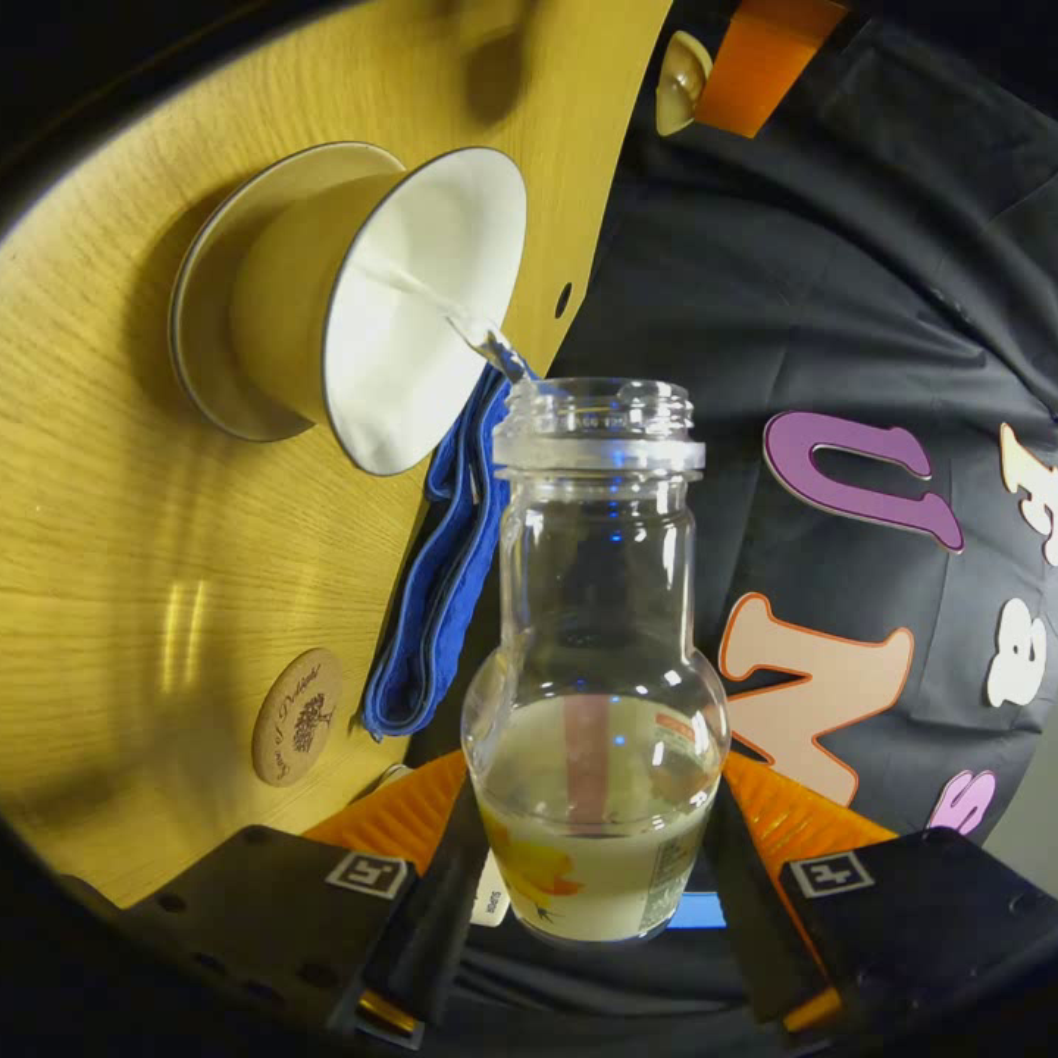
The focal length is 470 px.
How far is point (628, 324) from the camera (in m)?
0.67
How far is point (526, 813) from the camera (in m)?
0.09
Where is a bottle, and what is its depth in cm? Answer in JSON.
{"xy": [597, 736], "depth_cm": 8.7}
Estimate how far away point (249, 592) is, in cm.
14.5
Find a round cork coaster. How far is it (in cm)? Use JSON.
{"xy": [303, 695], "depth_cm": 19.8}
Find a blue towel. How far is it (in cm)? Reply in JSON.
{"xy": [415, 670], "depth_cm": 31.7}
